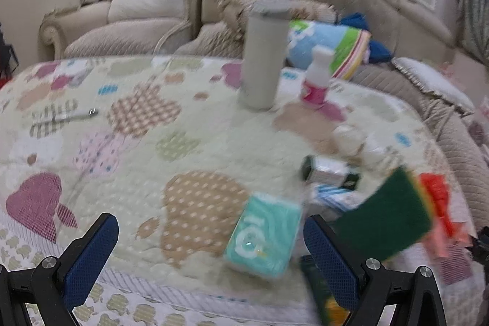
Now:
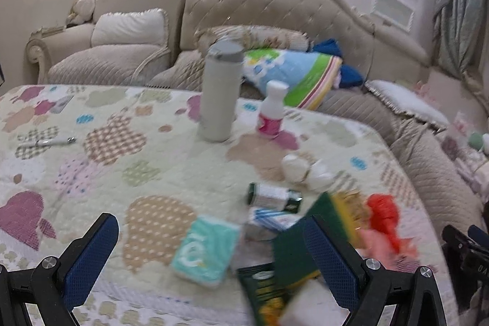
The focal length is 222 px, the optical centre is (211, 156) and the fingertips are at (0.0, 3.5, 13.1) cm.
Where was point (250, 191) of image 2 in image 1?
[306, 165]
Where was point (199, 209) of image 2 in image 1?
[250, 186]
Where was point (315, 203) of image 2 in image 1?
[388, 179]
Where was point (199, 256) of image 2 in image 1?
[258, 244]
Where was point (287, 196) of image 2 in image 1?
[346, 171]
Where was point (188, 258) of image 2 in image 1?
[245, 247]
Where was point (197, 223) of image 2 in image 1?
[252, 204]
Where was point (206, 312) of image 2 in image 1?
[265, 311]
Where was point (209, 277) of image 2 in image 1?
[272, 269]
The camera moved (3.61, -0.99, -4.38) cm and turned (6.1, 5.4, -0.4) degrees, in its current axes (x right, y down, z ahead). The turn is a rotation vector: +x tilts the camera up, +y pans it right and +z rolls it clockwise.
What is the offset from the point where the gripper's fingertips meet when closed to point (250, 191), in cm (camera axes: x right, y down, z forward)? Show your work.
In image 1: (306, 165)
Lens distortion: too large to triangulate
Depth by eye ~ 29.1 cm
Right of the camera = (x - centre x) * depth / focal length = (250 - 211) * 29.1 / 222 = 5.1 cm
Down from the camera = (y - centre y) * depth / focal length = (191 - 156) * 29.1 / 222 = 4.6 cm
From the fingertips = (right, down, depth) - fingertips = (5.1, 4.6, 29.1) - (0.0, 3.5, 13.1) = (5.1, 1.1, 16.0) cm
Between the fingers? no
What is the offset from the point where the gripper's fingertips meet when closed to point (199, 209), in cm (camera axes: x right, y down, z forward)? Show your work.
In image 1: (250, 186)
Lens distortion: small
With the camera's turn undone = (250, 186) rotated by (-6.1, -5.4, 0.4) degrees = (229, 210)
Parallax in x = 229 - 199 = 30 px
Pixels from centre = 229 - 211 = 18 px
Depth = (focal length * move right - pixels from centre * move ahead) / parallax = (222 * 3.61 - 18 * (-4.38)) / 30 = (801.42 - (-78.84)) / 30 = 880.26 / 30 = 29.3 cm
Right of the camera ~ -1.6 cm
Down from the camera ~ 7.2 cm
From the fingertips = (right, down, depth) - fingertips = (-1.6, 7.2, 29.3) - (0.0, 3.5, 13.1) = (-1.6, 3.7, 16.2) cm
Between the fingers? no
